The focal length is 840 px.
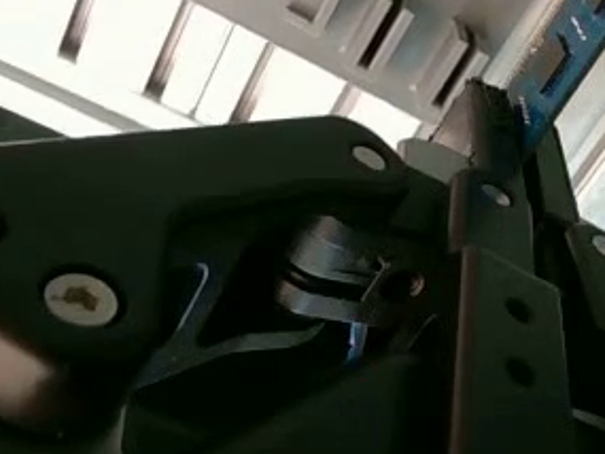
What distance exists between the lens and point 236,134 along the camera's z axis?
0.110 metres

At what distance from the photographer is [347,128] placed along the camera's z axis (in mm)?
122

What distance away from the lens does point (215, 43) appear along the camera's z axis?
0.382 meters

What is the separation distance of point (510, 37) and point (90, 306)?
31.6 centimetres

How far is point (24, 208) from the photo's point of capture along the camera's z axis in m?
0.086

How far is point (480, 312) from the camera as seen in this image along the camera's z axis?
0.298 feet

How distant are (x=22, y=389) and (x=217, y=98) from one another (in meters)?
0.329

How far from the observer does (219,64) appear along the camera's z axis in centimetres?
38.7

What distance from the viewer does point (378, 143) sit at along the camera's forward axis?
0.123 meters

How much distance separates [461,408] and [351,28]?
11.91 inches

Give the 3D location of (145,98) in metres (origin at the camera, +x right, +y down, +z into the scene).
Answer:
(-0.070, -0.059, 0.401)

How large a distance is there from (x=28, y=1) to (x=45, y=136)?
3.152ft

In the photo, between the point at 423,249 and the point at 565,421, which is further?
the point at 423,249

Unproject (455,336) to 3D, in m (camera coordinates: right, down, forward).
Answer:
(0.016, 0.012, 0.088)

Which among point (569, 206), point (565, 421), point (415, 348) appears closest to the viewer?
point (565, 421)

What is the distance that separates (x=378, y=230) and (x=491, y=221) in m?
0.016

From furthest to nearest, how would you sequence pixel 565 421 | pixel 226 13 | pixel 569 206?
pixel 226 13
pixel 569 206
pixel 565 421

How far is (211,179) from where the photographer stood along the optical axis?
0.100 meters

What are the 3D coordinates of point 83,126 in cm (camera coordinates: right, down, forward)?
(-10.0, -4.7, 41.2)

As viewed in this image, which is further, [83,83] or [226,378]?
[83,83]

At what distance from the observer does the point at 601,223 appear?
0.406 meters

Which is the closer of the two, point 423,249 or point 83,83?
point 423,249

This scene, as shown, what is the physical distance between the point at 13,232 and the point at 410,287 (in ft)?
0.172
